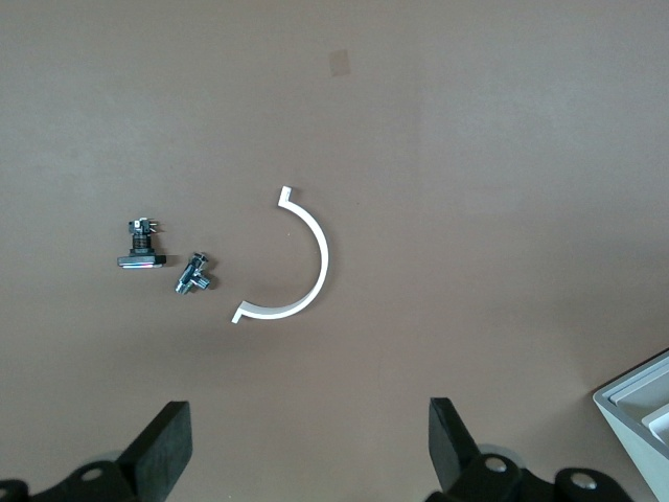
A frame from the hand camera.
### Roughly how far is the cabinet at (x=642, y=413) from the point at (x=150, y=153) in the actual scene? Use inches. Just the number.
28.7

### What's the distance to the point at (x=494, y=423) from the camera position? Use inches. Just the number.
22.8

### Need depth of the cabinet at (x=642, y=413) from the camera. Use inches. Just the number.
20.7

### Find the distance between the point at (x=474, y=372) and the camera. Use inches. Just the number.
22.4

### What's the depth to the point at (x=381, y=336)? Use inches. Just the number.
22.2

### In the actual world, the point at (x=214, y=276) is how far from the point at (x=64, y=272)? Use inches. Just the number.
8.3

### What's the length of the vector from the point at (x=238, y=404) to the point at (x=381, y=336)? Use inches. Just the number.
9.0

